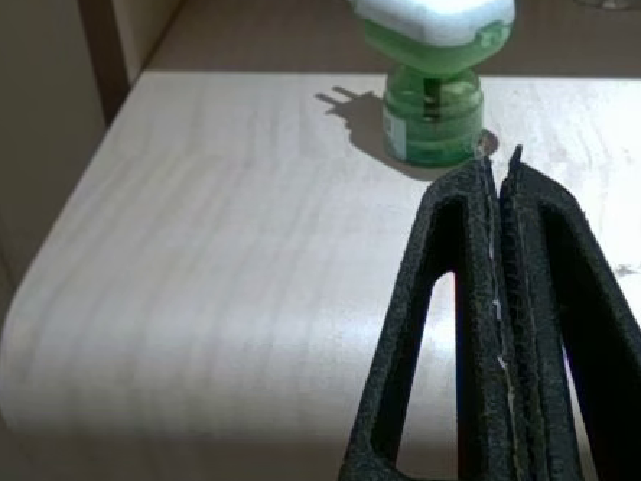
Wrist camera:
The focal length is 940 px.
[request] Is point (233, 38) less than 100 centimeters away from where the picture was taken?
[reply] Yes.
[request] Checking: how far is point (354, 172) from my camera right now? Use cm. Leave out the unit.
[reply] 41.4
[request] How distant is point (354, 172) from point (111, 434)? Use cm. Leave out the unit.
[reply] 14.8
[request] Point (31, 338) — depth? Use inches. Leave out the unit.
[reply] 14.1
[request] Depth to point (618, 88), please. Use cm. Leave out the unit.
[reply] 45.5
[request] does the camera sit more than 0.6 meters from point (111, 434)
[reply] No.
